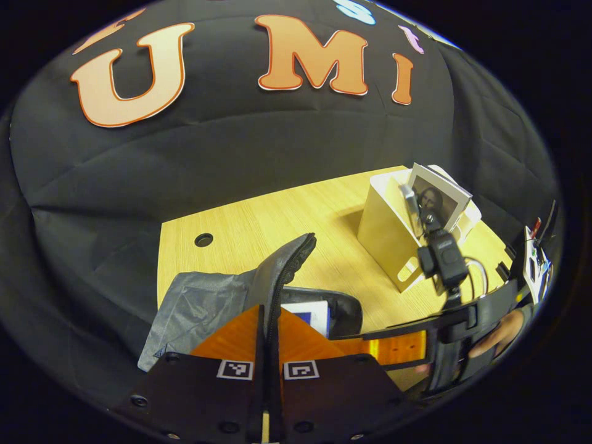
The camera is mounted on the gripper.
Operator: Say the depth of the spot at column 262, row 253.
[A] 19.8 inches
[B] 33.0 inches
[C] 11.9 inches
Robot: [A] 19.8 inches
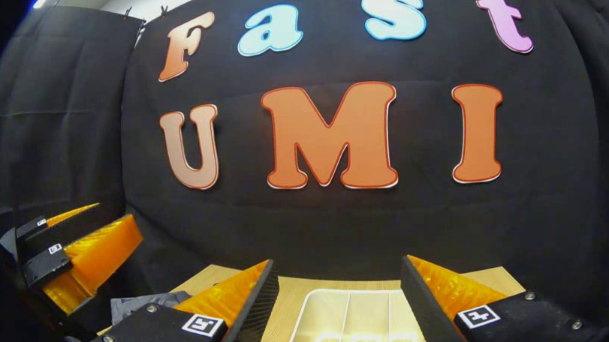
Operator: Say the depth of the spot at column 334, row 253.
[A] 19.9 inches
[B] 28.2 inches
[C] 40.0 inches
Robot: [B] 28.2 inches
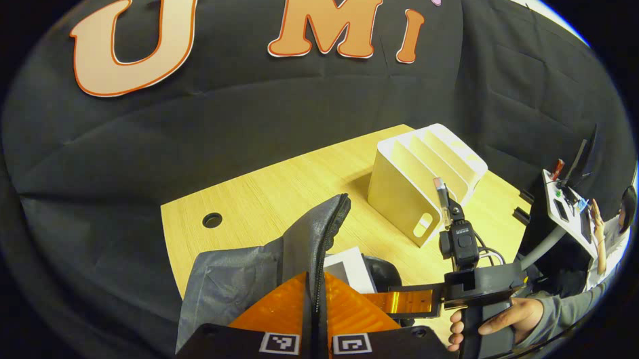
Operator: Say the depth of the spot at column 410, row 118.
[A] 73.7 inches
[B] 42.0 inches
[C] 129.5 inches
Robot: [B] 42.0 inches
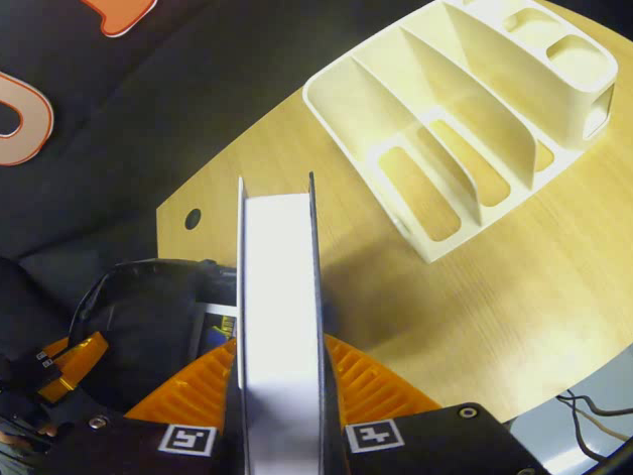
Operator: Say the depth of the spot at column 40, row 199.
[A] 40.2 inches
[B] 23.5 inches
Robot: [B] 23.5 inches
